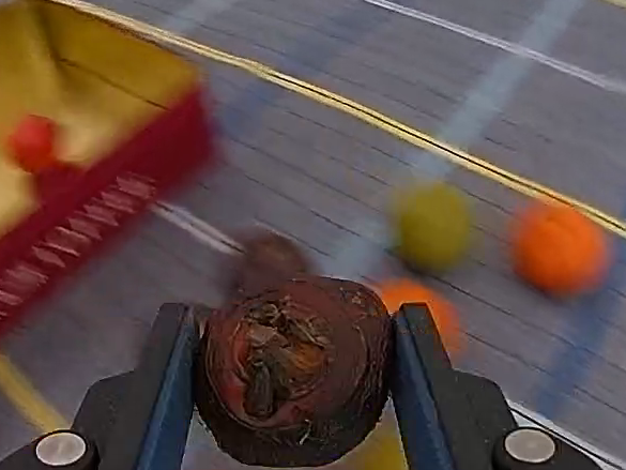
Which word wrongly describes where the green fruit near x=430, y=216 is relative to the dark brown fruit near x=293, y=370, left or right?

left

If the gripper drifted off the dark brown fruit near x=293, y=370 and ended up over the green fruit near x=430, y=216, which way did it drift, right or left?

right

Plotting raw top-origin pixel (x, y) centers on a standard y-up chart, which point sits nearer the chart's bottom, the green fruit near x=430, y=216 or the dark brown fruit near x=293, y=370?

the green fruit

